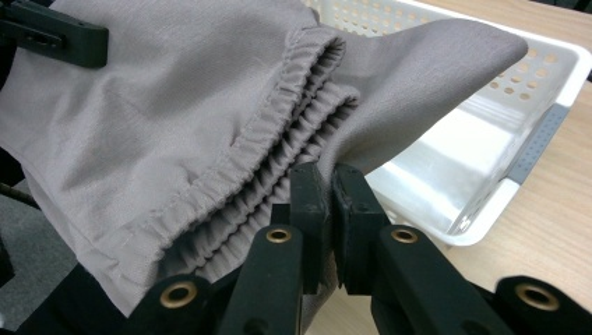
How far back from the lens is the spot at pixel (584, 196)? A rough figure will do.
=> Seen from the camera, the spot at pixel (584, 196) lies at a depth of 269 millimetres.
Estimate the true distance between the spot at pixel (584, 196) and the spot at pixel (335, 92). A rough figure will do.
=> The spot at pixel (335, 92) lies at a distance from the spot at pixel (584, 196) of about 284 millimetres.
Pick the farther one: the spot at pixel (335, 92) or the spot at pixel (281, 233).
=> Between the spot at pixel (335, 92) and the spot at pixel (281, 233), the more distant from the lens is the spot at pixel (335, 92).
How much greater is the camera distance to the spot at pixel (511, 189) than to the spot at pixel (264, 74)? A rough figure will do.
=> The depth gap between the spot at pixel (264, 74) and the farther spot at pixel (511, 189) is 32 millimetres.
